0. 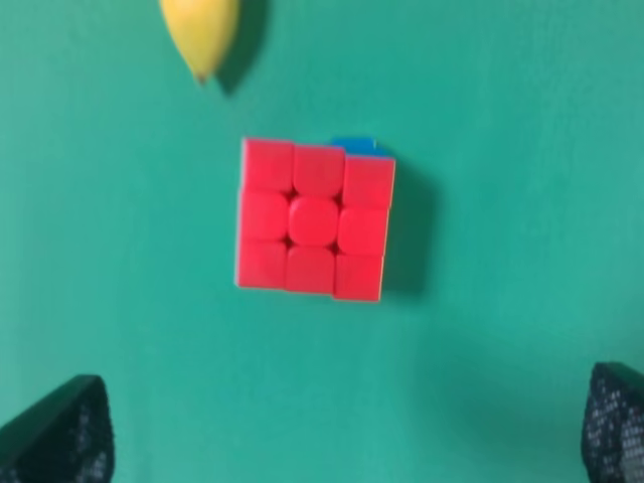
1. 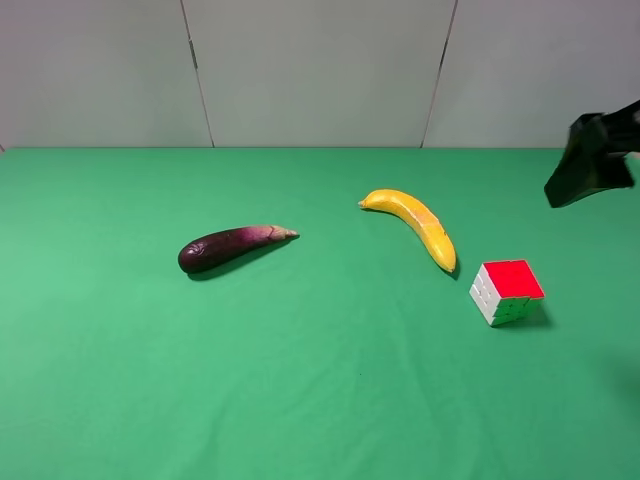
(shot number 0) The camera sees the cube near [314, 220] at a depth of 9.5 inches.
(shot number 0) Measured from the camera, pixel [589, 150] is 12.0 inches away.
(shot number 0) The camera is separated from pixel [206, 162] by 11.6 inches.
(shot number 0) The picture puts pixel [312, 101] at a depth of 11.4 inches.
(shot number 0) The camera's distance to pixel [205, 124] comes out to 11.4 inches.
